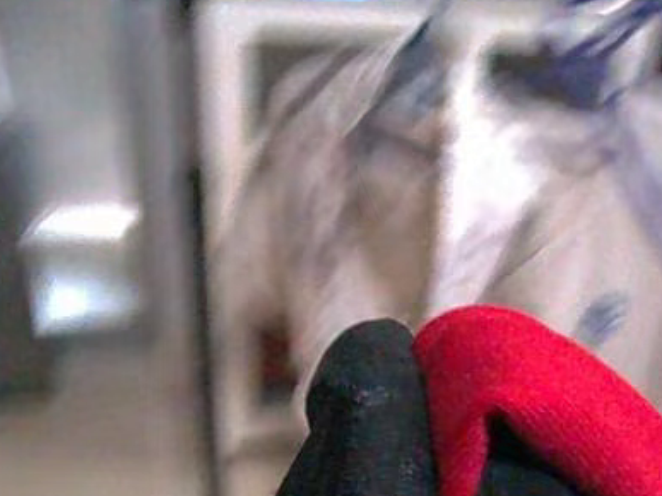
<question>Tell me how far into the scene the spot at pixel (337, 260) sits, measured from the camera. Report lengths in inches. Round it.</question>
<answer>Roughly 27 inches</answer>
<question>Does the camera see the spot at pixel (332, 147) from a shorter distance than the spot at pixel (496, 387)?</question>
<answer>No</answer>
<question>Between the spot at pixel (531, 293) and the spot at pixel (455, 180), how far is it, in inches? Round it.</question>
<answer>Roughly 5 inches</answer>
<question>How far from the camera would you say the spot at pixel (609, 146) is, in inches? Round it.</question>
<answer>Roughly 26 inches</answer>
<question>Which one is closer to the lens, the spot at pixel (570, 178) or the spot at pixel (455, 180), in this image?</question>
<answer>The spot at pixel (455, 180)</answer>
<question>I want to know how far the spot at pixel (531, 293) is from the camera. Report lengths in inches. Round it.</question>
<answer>Roughly 24 inches</answer>
